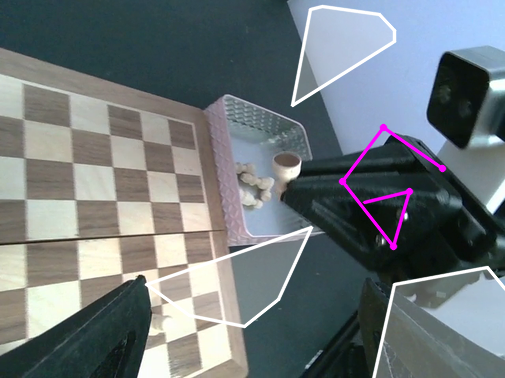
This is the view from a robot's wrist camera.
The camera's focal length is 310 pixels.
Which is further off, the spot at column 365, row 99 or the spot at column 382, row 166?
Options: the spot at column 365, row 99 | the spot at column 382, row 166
the spot at column 365, row 99
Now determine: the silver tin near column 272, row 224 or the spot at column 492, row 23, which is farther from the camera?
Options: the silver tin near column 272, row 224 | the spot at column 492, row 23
the spot at column 492, row 23
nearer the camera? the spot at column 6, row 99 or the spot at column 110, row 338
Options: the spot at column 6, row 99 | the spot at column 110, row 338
the spot at column 110, row 338
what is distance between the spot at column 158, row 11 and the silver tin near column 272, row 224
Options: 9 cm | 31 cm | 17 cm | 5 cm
31 cm
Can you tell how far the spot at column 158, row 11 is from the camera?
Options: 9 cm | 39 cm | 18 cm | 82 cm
39 cm
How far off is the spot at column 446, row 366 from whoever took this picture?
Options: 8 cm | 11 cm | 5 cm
5 cm
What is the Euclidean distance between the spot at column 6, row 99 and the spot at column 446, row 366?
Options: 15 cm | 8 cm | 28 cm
28 cm
